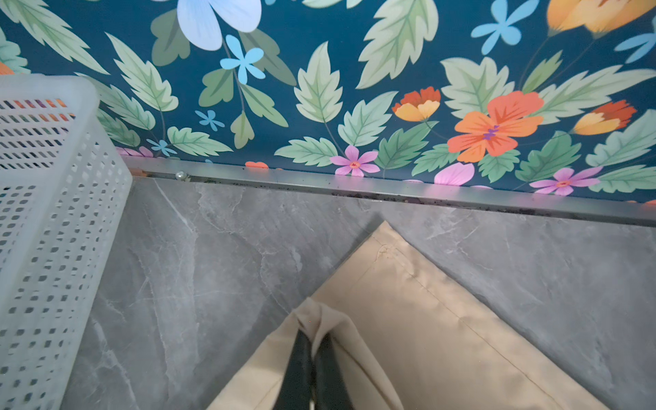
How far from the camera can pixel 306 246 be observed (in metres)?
0.254

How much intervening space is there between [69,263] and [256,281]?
15.7cm

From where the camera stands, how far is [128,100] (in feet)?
0.788

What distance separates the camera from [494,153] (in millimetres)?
245

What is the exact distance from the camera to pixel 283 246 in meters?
0.254

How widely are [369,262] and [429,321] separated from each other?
7.6 centimetres

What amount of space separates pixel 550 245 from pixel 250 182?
0.352 metres

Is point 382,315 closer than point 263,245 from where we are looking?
Yes

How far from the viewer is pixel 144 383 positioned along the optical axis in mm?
207

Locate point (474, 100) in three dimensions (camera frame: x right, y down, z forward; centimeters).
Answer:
(13.8, -8.6, 19.7)

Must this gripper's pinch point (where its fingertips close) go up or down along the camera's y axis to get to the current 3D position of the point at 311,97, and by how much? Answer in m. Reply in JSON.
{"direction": "up", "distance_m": 0.147}

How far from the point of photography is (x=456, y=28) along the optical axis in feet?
0.509

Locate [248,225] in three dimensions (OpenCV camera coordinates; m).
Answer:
(-0.077, 0.019, 0.265)

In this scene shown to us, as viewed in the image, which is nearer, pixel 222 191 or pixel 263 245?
pixel 263 245

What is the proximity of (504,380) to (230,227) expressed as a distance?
299 mm

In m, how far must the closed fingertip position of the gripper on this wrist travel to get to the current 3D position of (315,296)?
0.143

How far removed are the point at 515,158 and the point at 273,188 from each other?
276mm

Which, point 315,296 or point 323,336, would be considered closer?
point 323,336

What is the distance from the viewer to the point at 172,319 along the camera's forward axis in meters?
0.228

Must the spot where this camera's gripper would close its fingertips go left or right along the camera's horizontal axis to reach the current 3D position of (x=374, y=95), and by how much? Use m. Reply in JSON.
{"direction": "right", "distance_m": 0.054}

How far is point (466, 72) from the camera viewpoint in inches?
7.03

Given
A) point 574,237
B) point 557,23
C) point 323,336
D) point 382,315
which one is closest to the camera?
point 323,336

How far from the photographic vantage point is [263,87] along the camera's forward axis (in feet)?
0.691

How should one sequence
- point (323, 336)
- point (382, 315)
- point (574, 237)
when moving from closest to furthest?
point (323, 336)
point (382, 315)
point (574, 237)

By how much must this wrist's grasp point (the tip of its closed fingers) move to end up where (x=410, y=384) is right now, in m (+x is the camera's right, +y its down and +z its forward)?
(0.086, 0.096, 0.108)

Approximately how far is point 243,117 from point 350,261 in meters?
0.183

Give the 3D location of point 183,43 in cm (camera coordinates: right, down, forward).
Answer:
(-10.5, -12.4, 18.4)
